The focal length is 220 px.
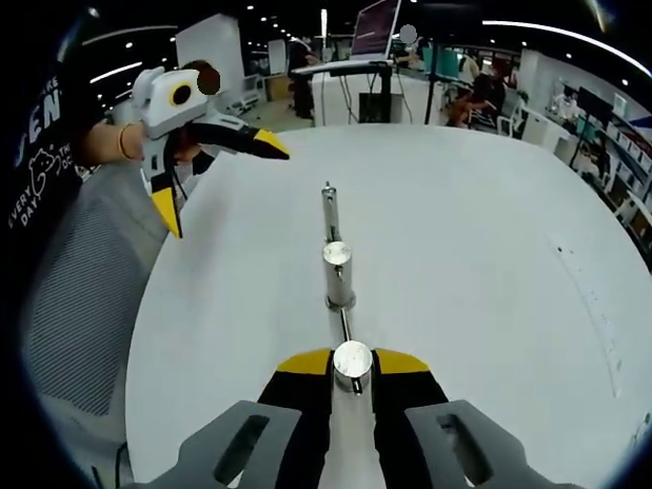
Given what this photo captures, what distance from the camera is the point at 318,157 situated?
391 millimetres

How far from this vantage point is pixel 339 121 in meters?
1.88

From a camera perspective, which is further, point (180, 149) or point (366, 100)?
point (366, 100)

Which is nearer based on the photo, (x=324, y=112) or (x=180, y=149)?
(x=180, y=149)

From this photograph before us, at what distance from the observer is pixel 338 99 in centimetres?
171.5

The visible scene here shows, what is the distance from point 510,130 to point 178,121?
8.970 feet

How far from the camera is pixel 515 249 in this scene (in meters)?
0.21

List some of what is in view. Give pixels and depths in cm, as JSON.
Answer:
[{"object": "end pin", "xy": [353, 360], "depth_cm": 10.0}]

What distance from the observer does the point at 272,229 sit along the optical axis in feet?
0.87

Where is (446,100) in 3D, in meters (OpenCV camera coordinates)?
(1.219, -1.530, 1.729)

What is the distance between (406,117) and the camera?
172.9cm

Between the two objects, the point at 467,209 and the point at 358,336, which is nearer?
the point at 358,336

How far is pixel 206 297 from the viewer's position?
0.672ft

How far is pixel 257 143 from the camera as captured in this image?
0.22 metres

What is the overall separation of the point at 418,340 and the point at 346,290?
0.07 m

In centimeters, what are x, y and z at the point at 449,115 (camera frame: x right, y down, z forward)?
(122.8, -134.2, 174.8)

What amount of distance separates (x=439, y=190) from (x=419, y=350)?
0.24 meters

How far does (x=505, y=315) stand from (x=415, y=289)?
0.10 metres
